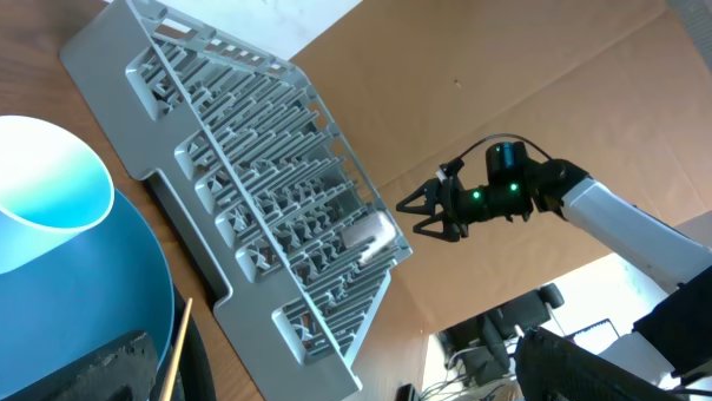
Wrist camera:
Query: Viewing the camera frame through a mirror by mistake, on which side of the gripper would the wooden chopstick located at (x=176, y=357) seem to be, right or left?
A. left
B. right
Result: B. right
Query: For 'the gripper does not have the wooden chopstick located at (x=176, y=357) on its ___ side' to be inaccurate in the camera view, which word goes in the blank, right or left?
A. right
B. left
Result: B. left
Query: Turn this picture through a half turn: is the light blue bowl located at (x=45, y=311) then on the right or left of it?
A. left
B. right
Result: B. right
